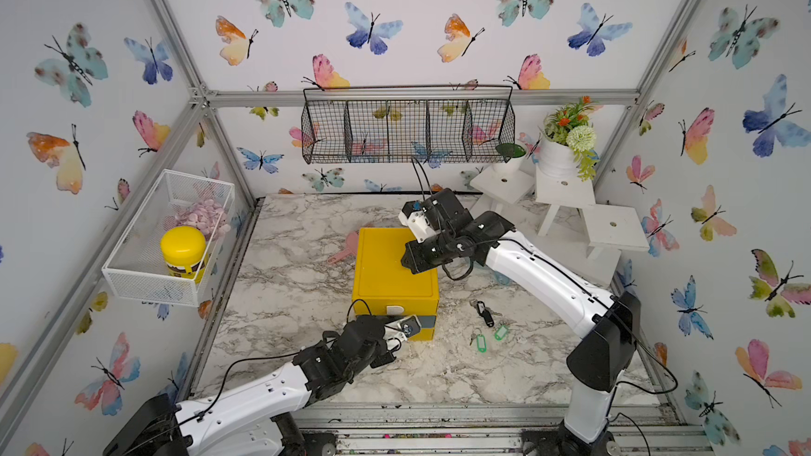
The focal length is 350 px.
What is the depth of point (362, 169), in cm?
121.0
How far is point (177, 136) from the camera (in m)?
0.829
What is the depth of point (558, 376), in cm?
85.8
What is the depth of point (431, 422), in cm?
81.5
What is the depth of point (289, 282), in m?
1.030
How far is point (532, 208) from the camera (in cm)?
121.4
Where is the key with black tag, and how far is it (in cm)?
(487, 314), 96.0 cm
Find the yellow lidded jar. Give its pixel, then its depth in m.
(184, 249), 0.642 m
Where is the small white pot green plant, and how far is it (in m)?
(510, 155), 1.036 m
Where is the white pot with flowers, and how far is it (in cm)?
(568, 148), 86.6 cm
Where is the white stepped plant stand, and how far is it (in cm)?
(553, 193), 94.0 cm
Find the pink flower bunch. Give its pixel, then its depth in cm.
(208, 216), 70.4 cm
